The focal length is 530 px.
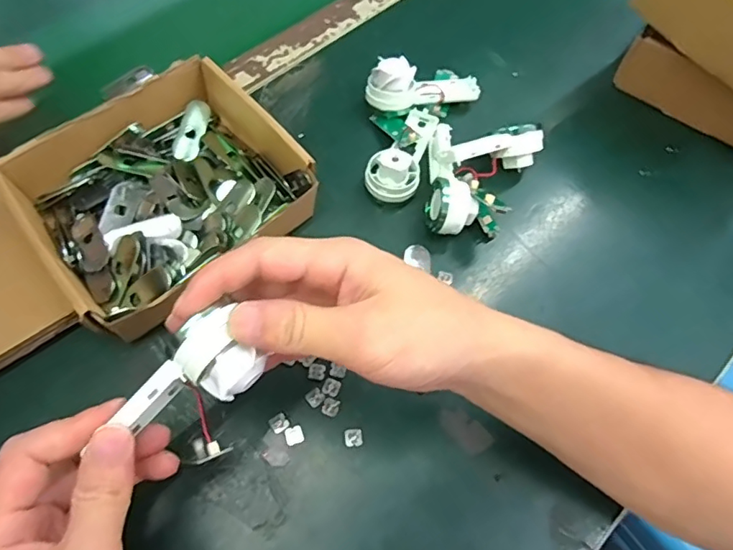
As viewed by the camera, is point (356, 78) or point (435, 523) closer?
point (435, 523)

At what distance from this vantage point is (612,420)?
264mm

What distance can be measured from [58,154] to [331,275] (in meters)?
0.242

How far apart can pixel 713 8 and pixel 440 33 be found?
20.9 centimetres

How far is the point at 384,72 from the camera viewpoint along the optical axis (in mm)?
407

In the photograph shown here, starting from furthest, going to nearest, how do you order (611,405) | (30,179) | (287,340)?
1. (30,179)
2. (611,405)
3. (287,340)

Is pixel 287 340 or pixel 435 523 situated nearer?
pixel 287 340

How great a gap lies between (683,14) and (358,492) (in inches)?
15.63

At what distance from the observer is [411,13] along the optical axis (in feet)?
1.614

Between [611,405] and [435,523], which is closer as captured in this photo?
[611,405]

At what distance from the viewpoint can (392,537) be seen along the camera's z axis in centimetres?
30.3

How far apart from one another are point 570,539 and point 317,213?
0.867ft

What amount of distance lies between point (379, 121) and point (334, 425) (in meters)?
0.242

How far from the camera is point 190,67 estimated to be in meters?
0.376

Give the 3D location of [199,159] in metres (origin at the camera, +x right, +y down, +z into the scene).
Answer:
(-0.128, -0.088, 0.392)

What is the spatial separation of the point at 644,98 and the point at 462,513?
374 mm

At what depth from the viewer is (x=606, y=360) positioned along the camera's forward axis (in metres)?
0.269

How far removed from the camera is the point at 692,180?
17.00 inches

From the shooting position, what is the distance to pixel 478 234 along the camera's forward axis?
0.389 m

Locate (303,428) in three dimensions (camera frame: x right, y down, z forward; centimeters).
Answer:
(-3.9, 9.4, 32.3)

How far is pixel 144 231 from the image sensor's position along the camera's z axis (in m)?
0.338

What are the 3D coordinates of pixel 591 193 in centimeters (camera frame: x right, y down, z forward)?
(17.5, -6.4, 41.7)

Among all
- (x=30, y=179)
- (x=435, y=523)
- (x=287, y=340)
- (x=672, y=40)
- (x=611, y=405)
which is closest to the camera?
(x=287, y=340)
